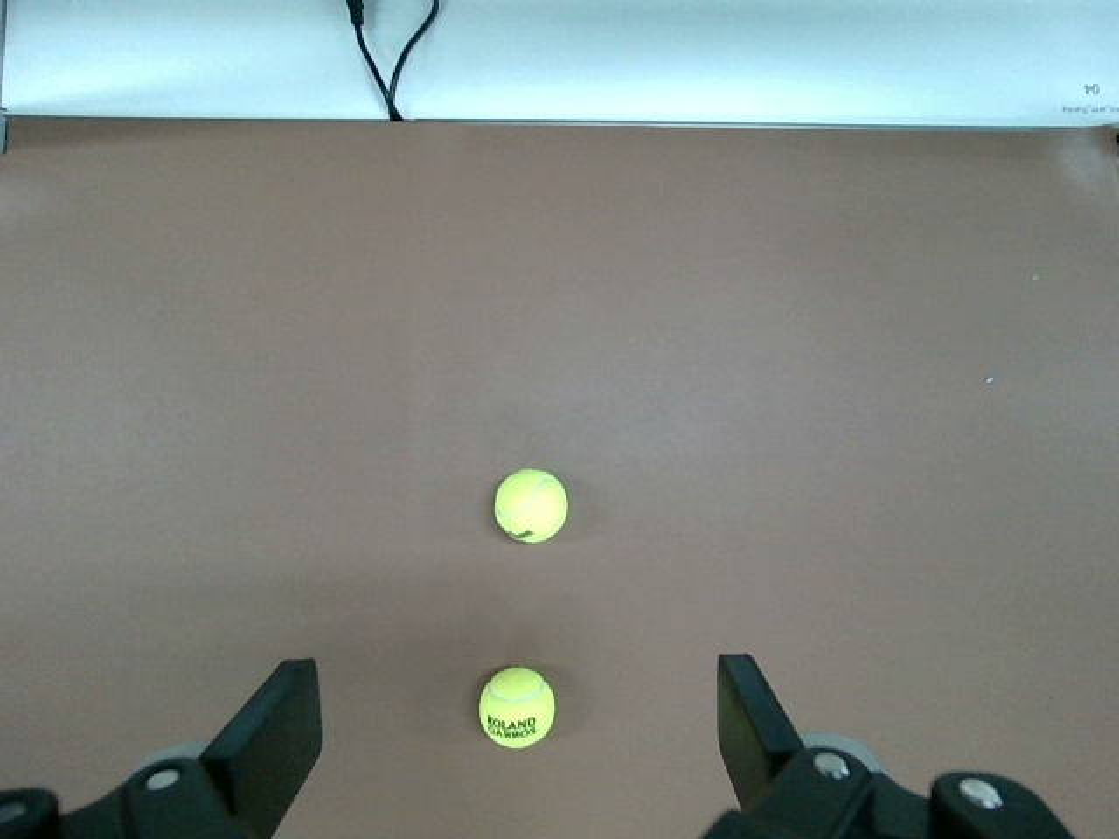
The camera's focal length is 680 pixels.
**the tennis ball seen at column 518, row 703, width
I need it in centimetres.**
6.6cm.

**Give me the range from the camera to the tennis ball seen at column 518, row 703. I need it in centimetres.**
59.5cm.

